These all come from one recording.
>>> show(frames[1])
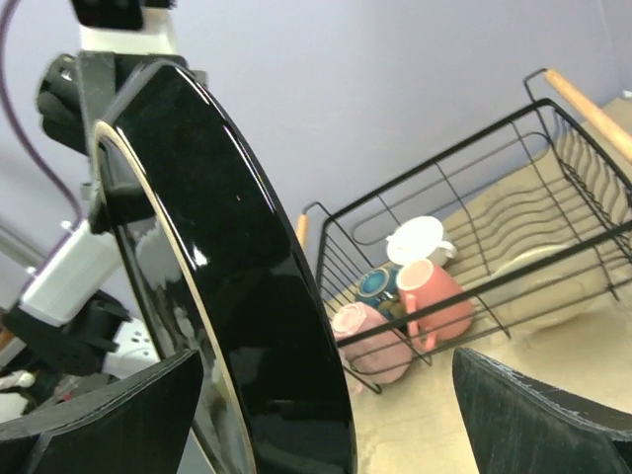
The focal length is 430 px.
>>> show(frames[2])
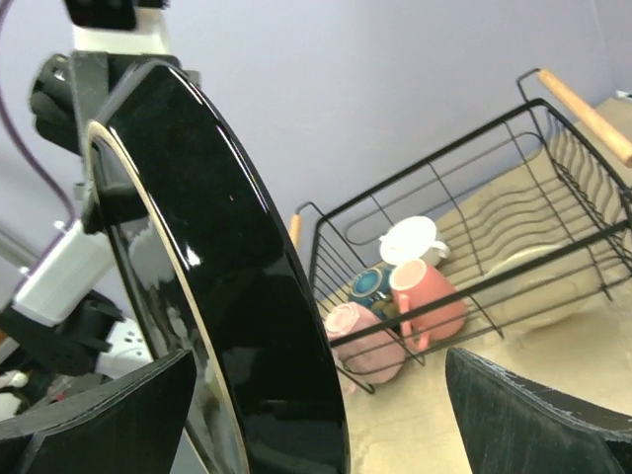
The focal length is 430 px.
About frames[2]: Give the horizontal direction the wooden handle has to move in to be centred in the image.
Left
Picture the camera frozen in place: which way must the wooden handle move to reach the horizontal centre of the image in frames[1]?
Left
